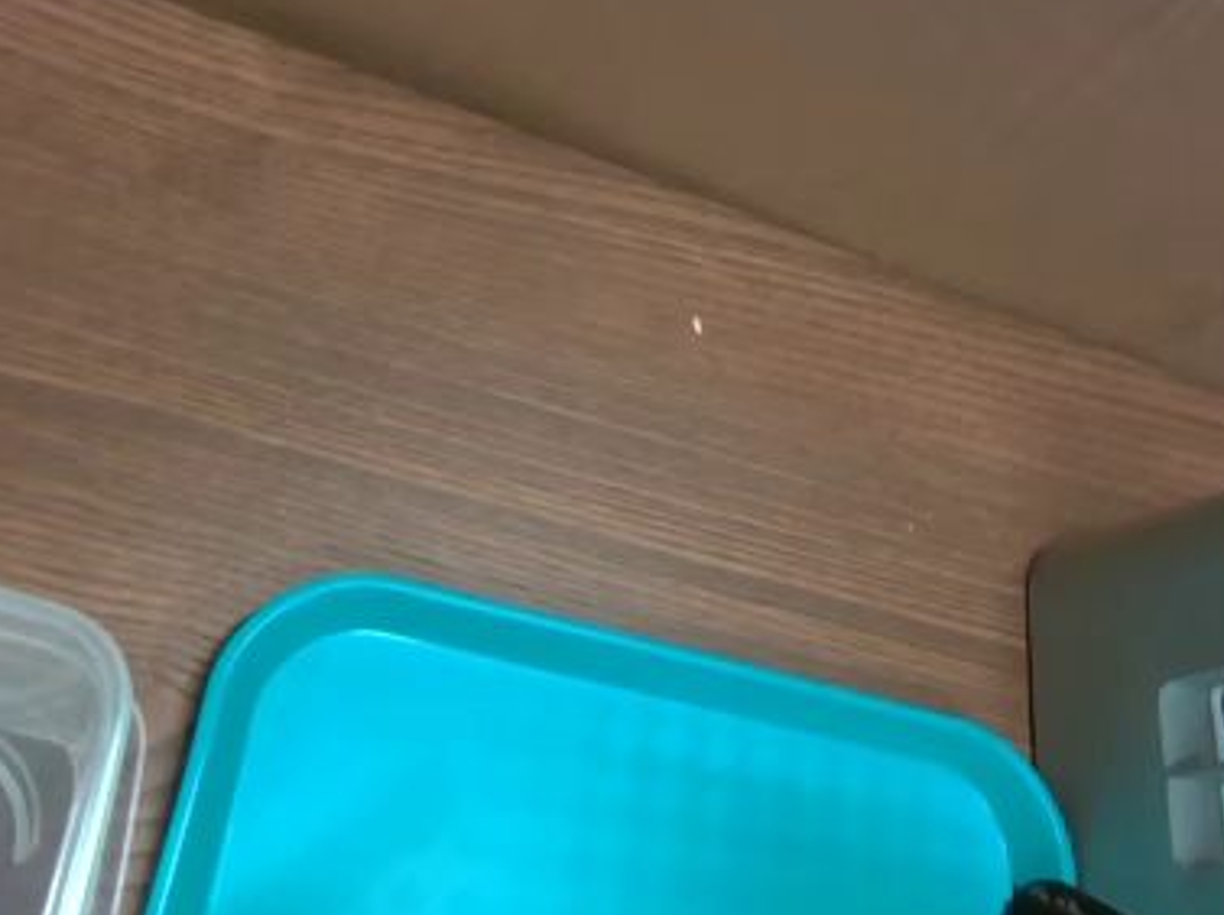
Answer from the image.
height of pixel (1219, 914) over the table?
6.9 cm

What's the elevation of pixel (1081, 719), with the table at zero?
2.3 cm

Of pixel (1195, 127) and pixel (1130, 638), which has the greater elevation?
Pixel (1195, 127)

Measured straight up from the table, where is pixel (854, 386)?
0.0 cm

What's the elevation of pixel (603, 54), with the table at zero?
4.7 cm

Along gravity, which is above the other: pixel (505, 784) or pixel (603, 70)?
Pixel (603, 70)

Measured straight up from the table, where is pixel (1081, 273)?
3.4 cm

